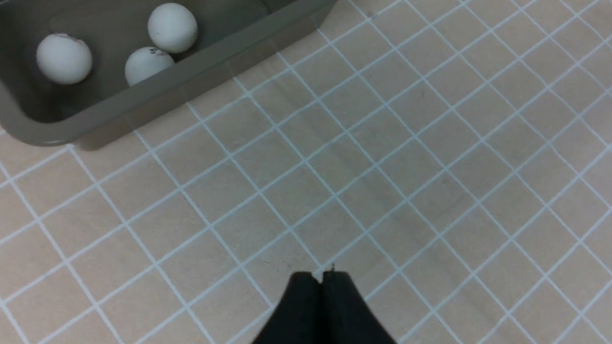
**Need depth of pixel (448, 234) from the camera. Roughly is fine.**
17 in.

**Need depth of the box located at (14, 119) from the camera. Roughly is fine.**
12 in.

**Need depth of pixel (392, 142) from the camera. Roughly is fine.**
18 in.

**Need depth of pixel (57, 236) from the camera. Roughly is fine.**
15 in.

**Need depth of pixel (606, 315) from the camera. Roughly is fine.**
16 in.

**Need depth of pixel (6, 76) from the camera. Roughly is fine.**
14 in.

